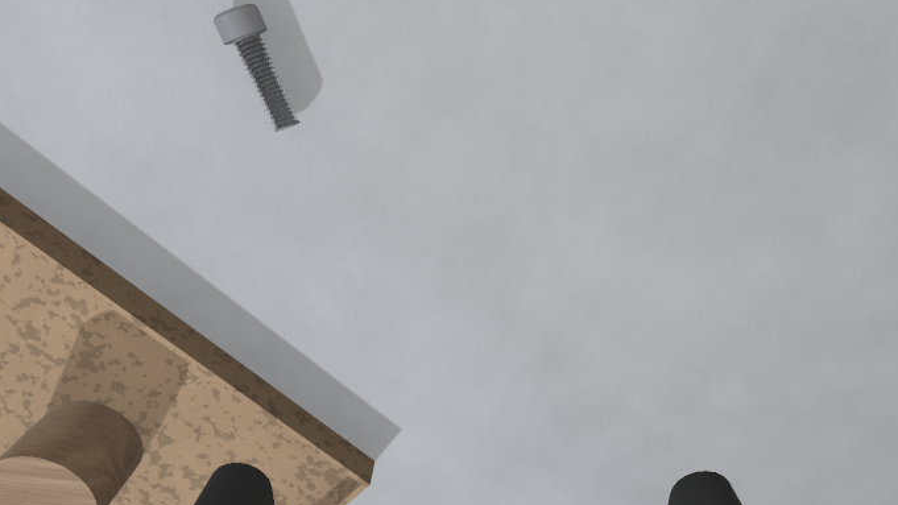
1. What left-right shift would put the TCP in line with the cylinder? Round it.
13 centimeters left.
2. If I wanted my jaws lined up with the bolt, how far would I slide sideways? Round it.
6 centimeters left.
3. Quick one: lateral offset from the jaws to the surface at (857, 40)? Round it.
11 centimeters right.
